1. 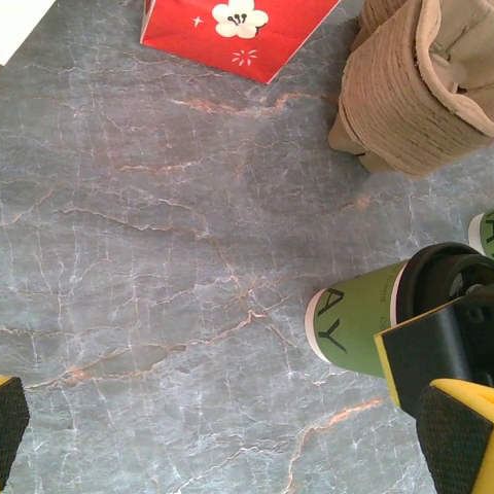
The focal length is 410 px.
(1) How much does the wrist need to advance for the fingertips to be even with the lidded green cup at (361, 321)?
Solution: Approx. 13.7 cm
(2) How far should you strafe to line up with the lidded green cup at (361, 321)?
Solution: 8.6 cm to the right
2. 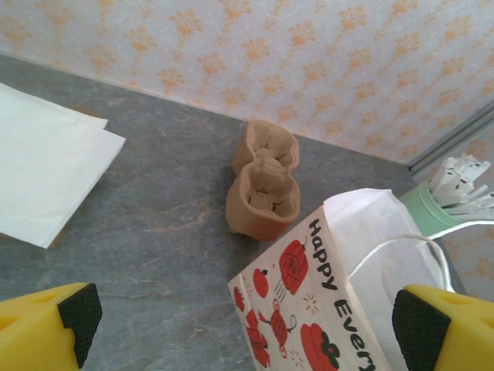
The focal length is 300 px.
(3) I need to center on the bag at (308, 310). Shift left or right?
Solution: Right
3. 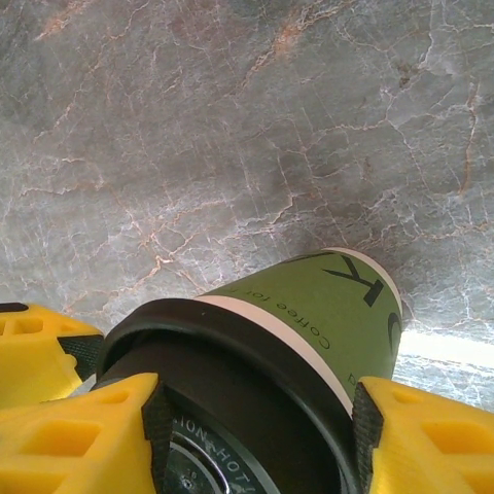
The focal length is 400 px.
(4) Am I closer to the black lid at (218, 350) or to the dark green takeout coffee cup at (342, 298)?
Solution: The black lid
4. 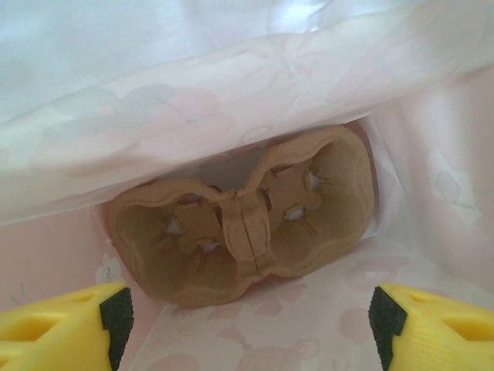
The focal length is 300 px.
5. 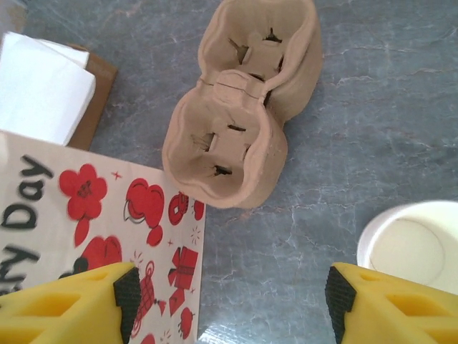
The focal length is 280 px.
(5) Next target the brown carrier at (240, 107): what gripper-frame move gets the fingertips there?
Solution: 0.7 cm to the right, 1.2 cm up and 18.4 cm forward
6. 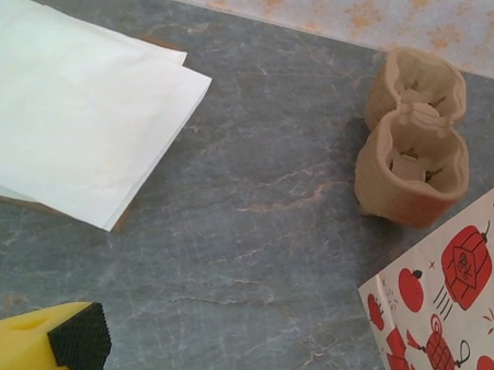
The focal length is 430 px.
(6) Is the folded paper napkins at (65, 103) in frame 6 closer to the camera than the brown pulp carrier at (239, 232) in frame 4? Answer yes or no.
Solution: No
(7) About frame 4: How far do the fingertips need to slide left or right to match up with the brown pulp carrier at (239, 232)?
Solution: 0.8 cm to the left
